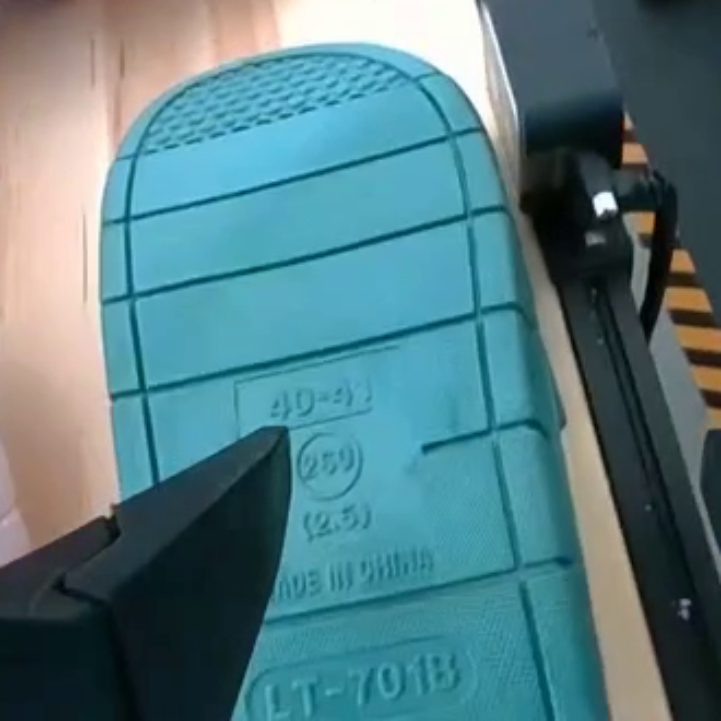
How far forward of the tool tip is the ridged rubber slide at (320, 309), along the tool axis? 0.046 m
What lateral offset separates the ridged rubber slide at (320, 309) from the gripper's fingertips? Left by 0.034 m
Along the tool's up/down axis, how far is the ridged rubber slide at (320, 309) from the gripper's pointing line? Up by 0.009 m
